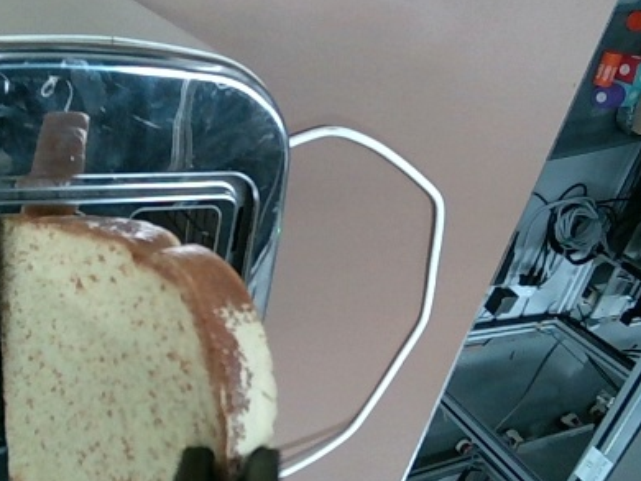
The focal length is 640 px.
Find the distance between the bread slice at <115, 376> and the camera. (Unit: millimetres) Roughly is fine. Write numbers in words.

One hundred seventy-three millimetres

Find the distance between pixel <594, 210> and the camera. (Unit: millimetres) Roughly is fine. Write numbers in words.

One thousand nine hundred fifty-four millimetres

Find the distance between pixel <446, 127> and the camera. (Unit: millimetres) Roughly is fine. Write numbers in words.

Five hundred fifty-one millimetres

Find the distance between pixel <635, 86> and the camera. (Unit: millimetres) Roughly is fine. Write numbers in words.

One thousand six hundred forty-six millimetres

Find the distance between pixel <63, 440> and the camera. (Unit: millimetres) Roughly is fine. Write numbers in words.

Two hundred three millimetres

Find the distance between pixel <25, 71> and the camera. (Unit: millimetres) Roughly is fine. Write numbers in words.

One hundred eighty-six millimetres

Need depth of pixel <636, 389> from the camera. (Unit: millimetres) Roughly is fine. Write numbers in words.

One thousand one hundred eighty-one millimetres

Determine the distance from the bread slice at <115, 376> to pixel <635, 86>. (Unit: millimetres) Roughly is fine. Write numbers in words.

One thousand seven hundred forty-eight millimetres

